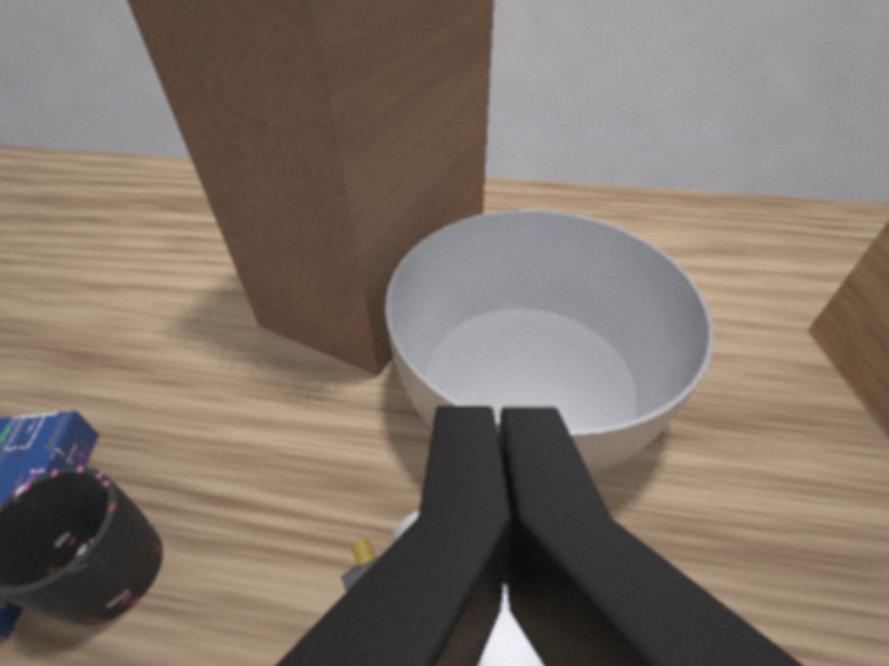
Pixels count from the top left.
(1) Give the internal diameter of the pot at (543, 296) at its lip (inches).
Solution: 5.6
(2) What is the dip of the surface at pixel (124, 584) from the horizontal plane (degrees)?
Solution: 87
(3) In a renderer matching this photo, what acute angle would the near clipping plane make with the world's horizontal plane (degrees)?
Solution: 43
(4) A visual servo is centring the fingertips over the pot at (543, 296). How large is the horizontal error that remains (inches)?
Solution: 5.1
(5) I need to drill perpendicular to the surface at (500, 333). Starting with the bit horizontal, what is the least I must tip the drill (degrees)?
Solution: 90
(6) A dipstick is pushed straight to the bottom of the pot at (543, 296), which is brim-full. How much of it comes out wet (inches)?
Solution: 2.5
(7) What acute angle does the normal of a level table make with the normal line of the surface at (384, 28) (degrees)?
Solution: 90
